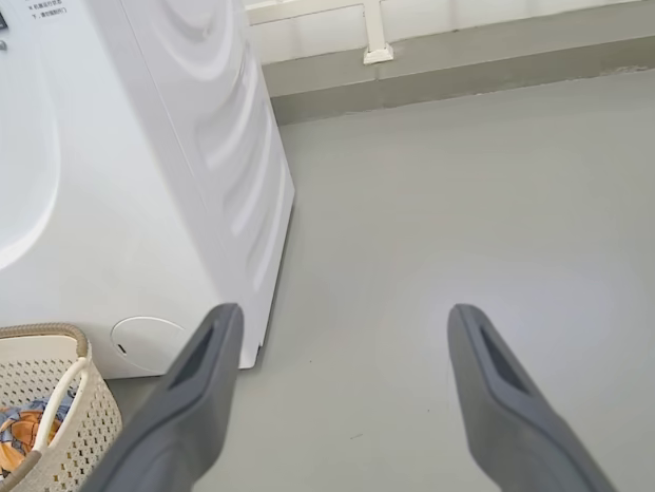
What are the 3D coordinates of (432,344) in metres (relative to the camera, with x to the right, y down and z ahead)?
(0.126, 0.116, 0.620)

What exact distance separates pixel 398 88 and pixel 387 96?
3.0 cm

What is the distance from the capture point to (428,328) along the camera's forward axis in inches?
25.28

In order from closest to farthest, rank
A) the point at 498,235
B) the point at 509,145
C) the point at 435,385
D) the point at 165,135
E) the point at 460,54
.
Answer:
the point at 165,135 → the point at 435,385 → the point at 498,235 → the point at 509,145 → the point at 460,54

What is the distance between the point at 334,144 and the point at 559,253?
1.783 feet

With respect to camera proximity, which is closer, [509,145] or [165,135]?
[165,135]

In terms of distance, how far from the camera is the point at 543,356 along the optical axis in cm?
57.6

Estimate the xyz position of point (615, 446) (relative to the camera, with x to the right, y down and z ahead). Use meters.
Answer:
(0.266, 0.184, 0.482)

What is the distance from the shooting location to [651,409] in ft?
1.648

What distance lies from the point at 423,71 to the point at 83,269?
2.723ft

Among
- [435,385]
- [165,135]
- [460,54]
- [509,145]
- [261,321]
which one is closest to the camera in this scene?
[165,135]

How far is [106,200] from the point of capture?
0.482 m

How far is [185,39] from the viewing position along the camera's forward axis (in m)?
0.530

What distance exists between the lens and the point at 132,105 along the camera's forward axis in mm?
425

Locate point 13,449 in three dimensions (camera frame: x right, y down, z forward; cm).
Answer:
(-28.9, 18.8, 48.4)

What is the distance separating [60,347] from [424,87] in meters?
0.871

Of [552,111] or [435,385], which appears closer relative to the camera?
[435,385]

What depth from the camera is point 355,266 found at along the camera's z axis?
766mm

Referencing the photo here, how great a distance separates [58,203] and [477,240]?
1.764 ft

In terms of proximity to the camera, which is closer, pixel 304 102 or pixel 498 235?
pixel 498 235

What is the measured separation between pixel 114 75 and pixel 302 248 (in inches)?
18.17

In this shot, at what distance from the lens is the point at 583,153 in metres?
0.872

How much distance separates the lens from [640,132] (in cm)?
88.1
